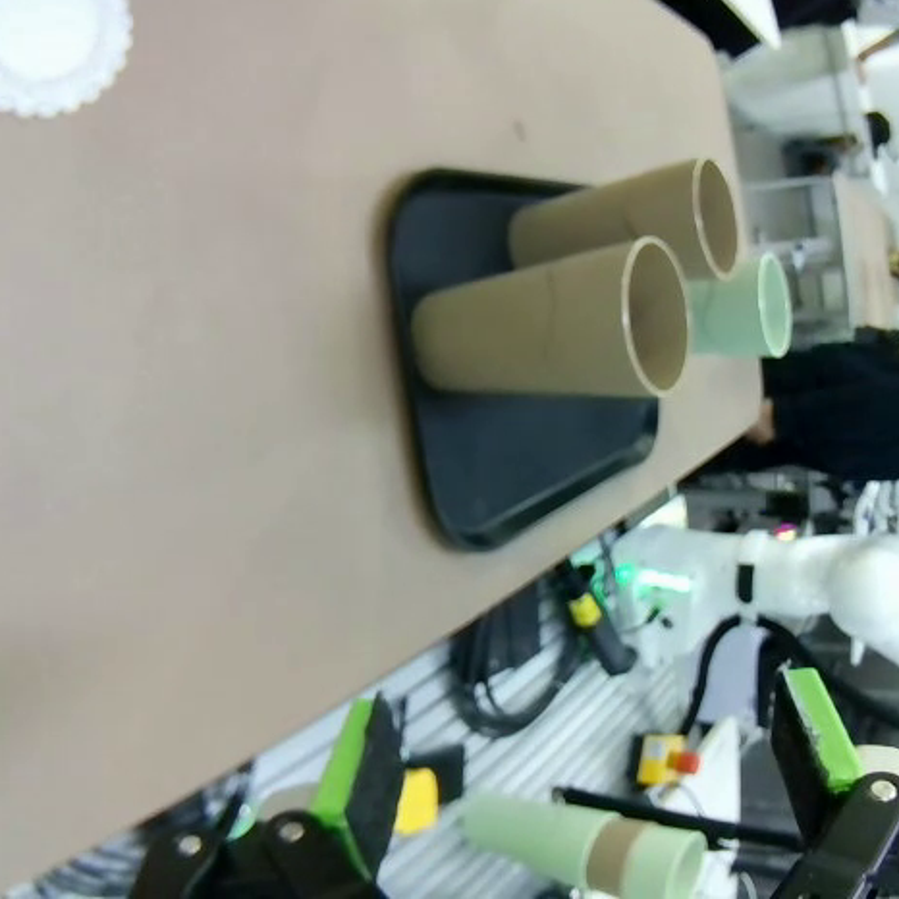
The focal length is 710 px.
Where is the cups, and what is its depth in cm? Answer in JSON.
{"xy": [554, 321], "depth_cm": 36.8}
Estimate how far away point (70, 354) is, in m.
0.263
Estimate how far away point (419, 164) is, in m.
0.445
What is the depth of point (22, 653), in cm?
23.9
